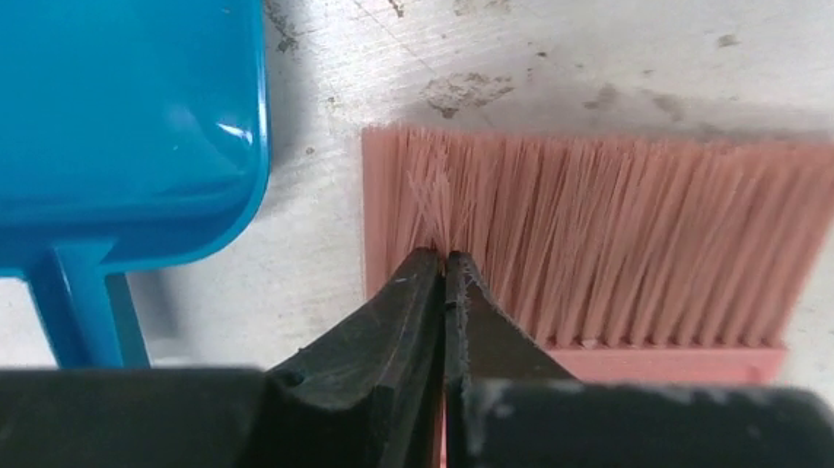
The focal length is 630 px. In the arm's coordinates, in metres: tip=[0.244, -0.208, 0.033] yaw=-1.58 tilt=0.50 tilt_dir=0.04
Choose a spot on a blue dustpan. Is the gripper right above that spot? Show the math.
Blue dustpan: pixel (59, 102)
Spot straight below the gripper: (449, 228)
Gap right in the picture ≈ -0.104 m
Gap up in the picture ≈ 0.031 m
Picture right, in the arm's axes = (cos(yaw), sin(yaw)) = (cos(-1.58), sin(-1.58)) = (-0.009, -1.000)
Picture up, in the arm's axes = (-sin(yaw), cos(yaw)) = (1.000, -0.009)
Move = gap right × picture right + gap up × picture up = -0.104 × (-0.009, -1.000) + 0.031 × (1.000, -0.009) = (0.032, 0.104) m
Goal = tip + move = (0.244, -0.208) + (0.032, 0.104) = (0.276, -0.104) m
Length of the move = √(0.032² + 0.104²) = 0.109 m
Lined up (within 0.02 m)? 0.109 ≥ 0.02, so no
